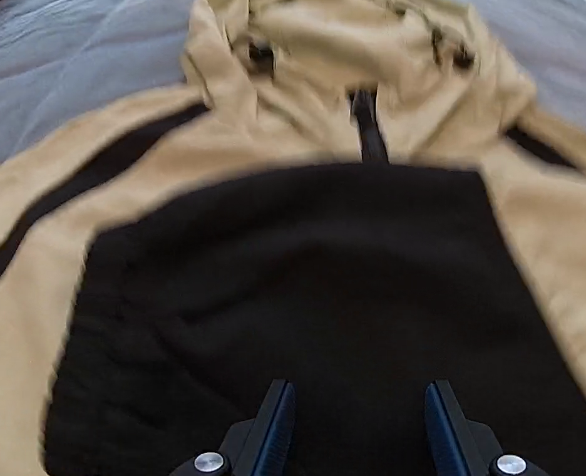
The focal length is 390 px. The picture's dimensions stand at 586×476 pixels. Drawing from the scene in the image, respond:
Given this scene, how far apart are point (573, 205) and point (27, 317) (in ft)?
0.950

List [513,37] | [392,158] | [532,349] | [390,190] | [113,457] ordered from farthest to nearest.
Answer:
[513,37] > [392,158] > [390,190] > [532,349] > [113,457]

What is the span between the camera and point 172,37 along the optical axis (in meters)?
0.318

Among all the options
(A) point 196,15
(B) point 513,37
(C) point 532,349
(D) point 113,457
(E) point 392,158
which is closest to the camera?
(D) point 113,457

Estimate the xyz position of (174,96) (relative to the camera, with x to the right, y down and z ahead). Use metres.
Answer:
(-0.079, -0.093, 0.232)

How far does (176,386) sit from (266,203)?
0.271ft

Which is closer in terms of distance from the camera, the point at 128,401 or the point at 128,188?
the point at 128,401

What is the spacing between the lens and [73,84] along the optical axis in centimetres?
28.9

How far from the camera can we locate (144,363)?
0.125m

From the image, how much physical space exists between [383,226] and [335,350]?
0.191ft

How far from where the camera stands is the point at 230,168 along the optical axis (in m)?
0.192

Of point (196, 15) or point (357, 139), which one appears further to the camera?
point (196, 15)

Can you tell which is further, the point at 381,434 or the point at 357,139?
the point at 357,139

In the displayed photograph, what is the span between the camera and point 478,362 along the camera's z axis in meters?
0.124

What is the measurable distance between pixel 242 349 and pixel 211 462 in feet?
0.194

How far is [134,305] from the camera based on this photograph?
138 mm

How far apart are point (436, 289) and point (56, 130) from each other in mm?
276

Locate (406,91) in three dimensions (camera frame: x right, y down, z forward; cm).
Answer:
(6.7, -9.4, 22.3)

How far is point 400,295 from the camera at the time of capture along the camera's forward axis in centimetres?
14.0

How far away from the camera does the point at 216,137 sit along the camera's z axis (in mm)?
202

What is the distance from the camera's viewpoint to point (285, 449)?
0.096 meters

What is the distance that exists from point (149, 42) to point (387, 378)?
35.4 cm

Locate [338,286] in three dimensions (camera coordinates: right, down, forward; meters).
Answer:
(0.017, 0.018, 0.143)
